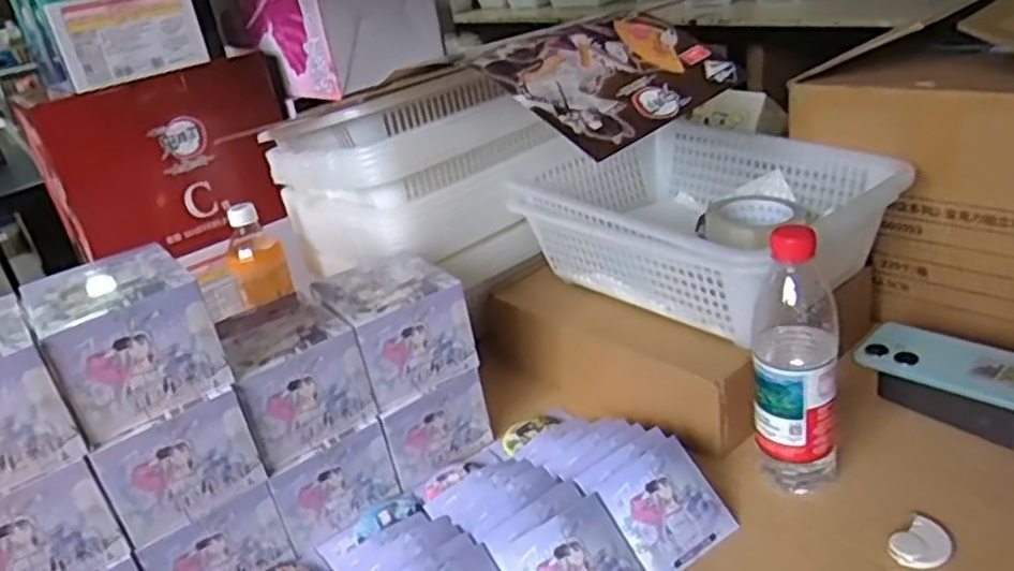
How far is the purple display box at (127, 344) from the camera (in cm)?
58.4
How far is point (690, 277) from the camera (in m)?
0.756
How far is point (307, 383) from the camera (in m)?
0.627
